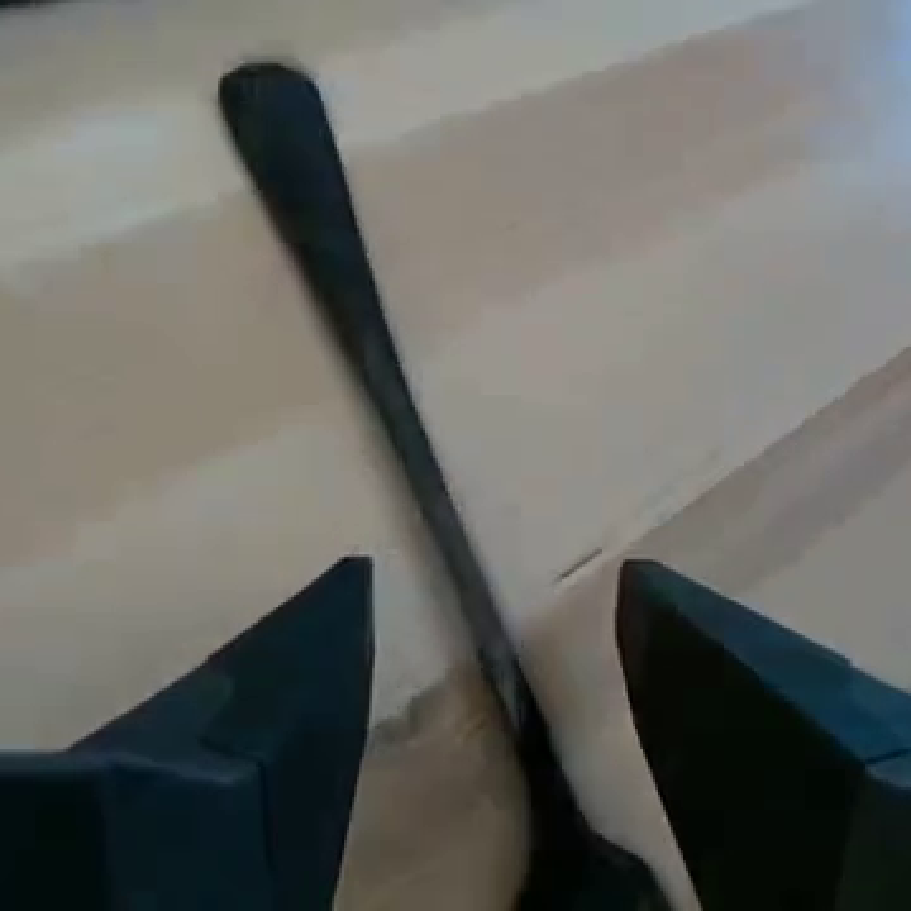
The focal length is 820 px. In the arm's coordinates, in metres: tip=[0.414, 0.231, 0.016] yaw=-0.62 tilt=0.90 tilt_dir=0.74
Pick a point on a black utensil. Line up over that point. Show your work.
Black utensil: pixel (347, 302)
Spot straight below the gripper: (455, 634)
Error right in the picture: about -0.020 m
Error up in the picture: about 0.055 m
Picture right, in the arm's axes = (cos(yaw), sin(yaw)) = (cos(-0.62), sin(-0.62)) = (0.814, -0.581)
Picture up, in the arm's axes = (-sin(yaw), cos(yaw)) = (0.581, 0.814)
Move = error right * picture right + error up * picture up = -0.020 * (0.814, -0.581) + 0.055 * (0.581, 0.814) = (0.016, 0.056) m
Target = tip + move = (0.414, 0.231) + (0.016, 0.056) = (0.430, 0.287) m
Distance to move = sqrt(0.016^2 + 0.056^2) = 0.058 m
Lined up to begin with (within 0.02 m)? 0.058 >= 0.02, so no
